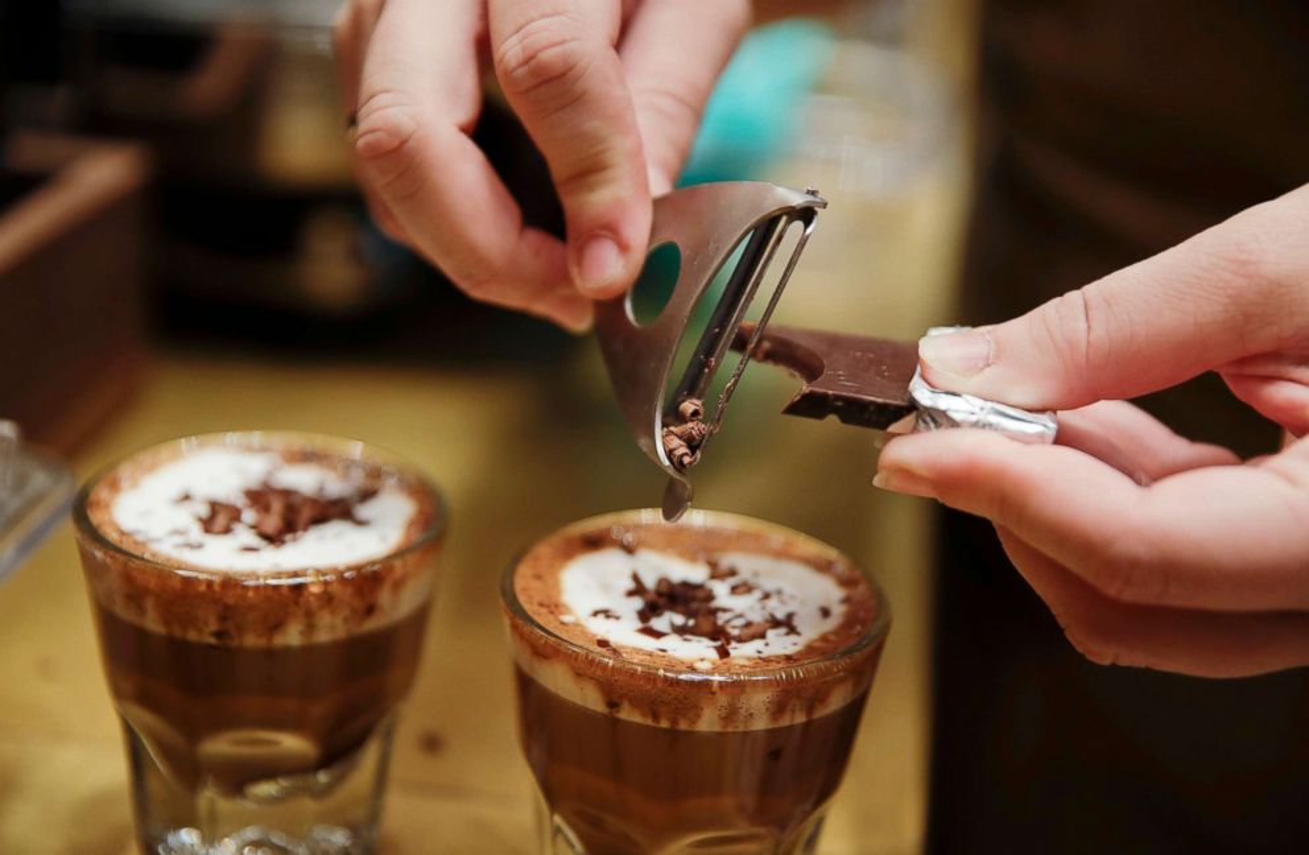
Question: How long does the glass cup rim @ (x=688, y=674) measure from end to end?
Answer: Roughly 8.2 cm

